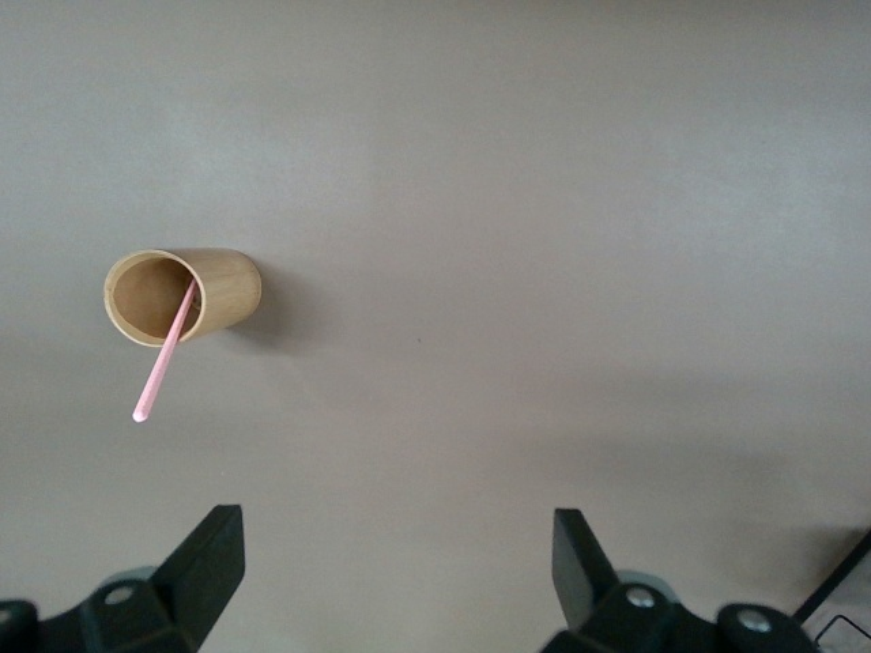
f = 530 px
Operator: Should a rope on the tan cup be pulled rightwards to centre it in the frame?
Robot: Yes.
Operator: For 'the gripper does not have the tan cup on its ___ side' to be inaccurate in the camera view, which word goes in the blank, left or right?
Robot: Left.
